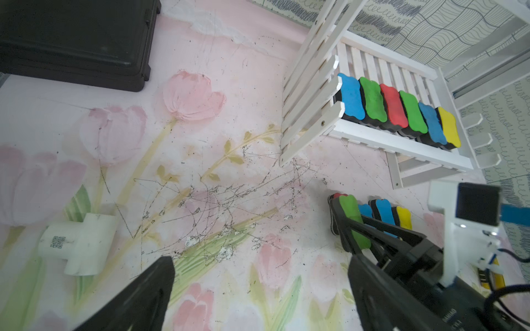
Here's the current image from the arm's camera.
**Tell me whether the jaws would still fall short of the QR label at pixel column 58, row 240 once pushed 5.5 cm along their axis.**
yep

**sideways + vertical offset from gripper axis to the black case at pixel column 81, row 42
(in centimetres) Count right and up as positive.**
-24.6, 11.0

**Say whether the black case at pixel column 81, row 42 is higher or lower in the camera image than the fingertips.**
higher

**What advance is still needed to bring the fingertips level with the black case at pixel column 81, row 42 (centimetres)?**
23.4

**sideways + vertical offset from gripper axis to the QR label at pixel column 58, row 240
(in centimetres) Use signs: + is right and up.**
-21.9, -7.4

